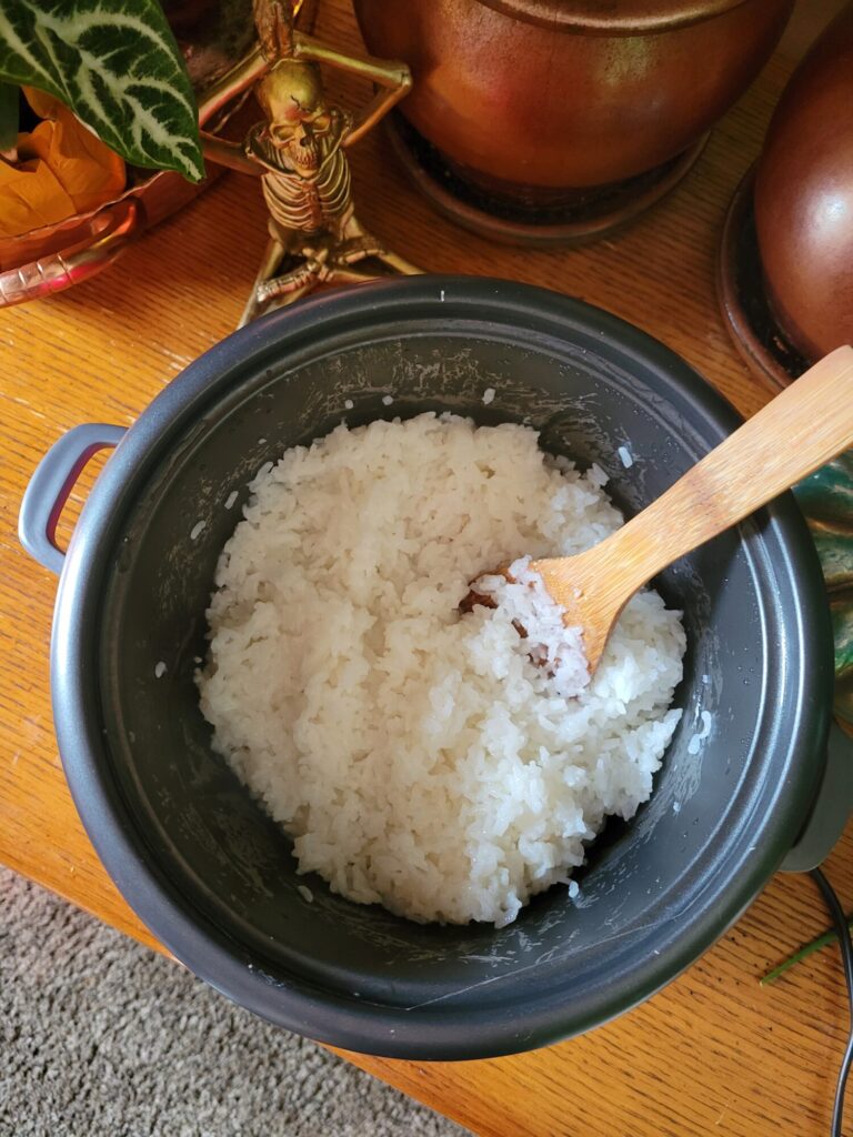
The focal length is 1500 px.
Query: I need to know which is nearer the camera, the skeleton ribcage near (309, 195) or the pot rim near (182, 907).
Result: pot rim
Query: Give your best guess for how wide the pot rim near (182, 907) is. Answer in mm. Roughly is fine. Just the number.
Result: 239
Query: Can u tell how long the skeleton skull near (294, 111) is
Answer in mm. Roughly is fine. Just the number.
Result: 38
Query: Hey, how wide's the nonstick pot interior near (230, 835) in mm? Roughly is fine. Just the number.
Result: 250
